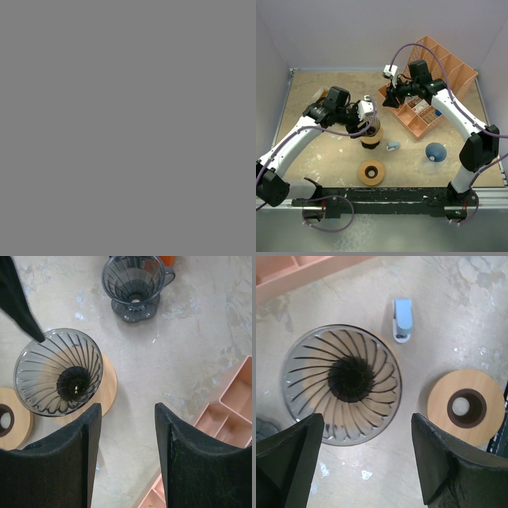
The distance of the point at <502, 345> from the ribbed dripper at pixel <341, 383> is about 0.272m.
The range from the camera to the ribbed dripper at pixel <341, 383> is 0.243m.
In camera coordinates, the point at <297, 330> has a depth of 0.332m.
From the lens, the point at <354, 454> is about 0.336m away.
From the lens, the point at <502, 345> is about 0.338m away.
